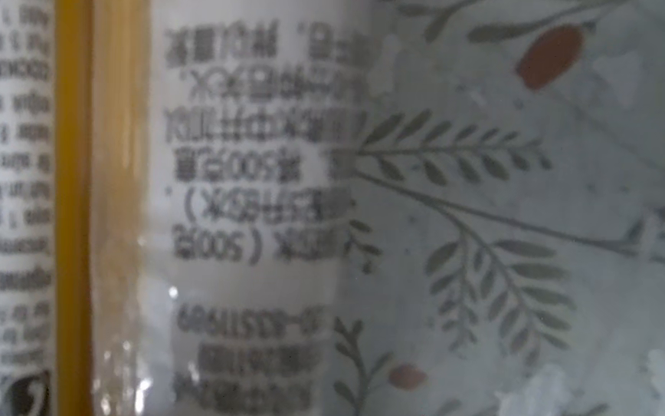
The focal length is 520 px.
<question>What is the Euclidean distance between the point at (420,28) and the point at (574,186) (cm)?</question>
<answer>Around 3.7 cm, point to point.</answer>
<question>I want to know how far the point at (556,313) is from the point at (624,180). Measure in cm.</question>
<answer>Best guess: 2.4 cm.</answer>
<question>How far from the camera would you say the point at (574,186) is (cm)?</question>
<answer>Close to 11.0 cm.</answer>
<question>What is the true 3D distance from the point at (623,255) to the point at (646,288) (cm)?</question>
<answer>Estimated: 0.7 cm.</answer>
